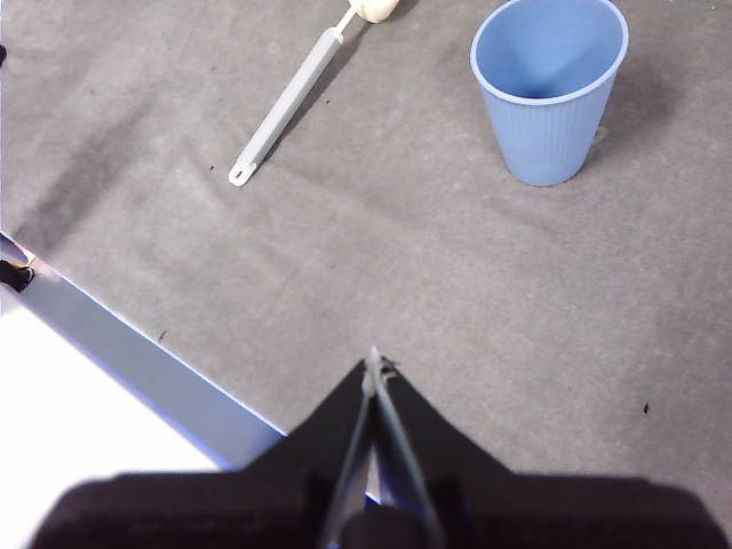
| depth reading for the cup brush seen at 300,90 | 45.4 centimetres |
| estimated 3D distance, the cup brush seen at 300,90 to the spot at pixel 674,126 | 29.6 centimetres |
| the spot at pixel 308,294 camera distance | 39.5 centimetres |
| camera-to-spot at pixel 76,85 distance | 57.0 centimetres |
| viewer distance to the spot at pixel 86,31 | 60.3 centimetres |
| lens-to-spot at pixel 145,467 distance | 38.0 centimetres |
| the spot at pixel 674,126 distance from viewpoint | 36.5 centimetres |
